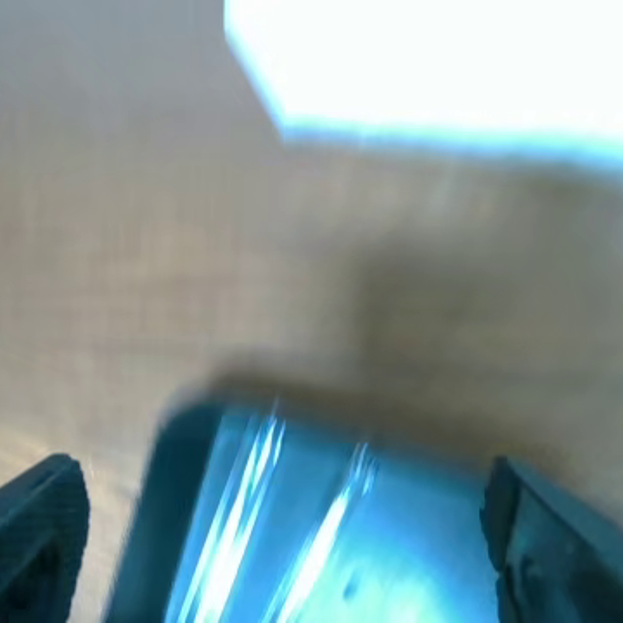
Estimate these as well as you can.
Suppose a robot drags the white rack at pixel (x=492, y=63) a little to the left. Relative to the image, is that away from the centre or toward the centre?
toward the centre
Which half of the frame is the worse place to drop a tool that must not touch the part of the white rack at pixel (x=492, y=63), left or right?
right
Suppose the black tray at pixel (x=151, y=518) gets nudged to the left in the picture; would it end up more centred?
no
